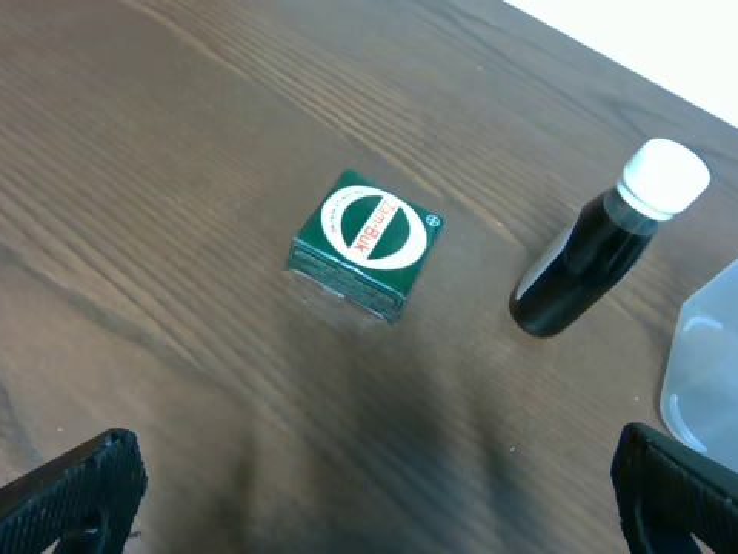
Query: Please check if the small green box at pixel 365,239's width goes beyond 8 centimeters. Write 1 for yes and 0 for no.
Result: 0
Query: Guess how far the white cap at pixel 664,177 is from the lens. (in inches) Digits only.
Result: 8
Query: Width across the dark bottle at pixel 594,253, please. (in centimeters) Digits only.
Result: 3
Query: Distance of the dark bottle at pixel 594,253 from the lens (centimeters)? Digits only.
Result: 23
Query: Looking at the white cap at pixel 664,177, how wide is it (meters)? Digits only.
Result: 0.03
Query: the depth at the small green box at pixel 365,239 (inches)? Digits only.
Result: 10
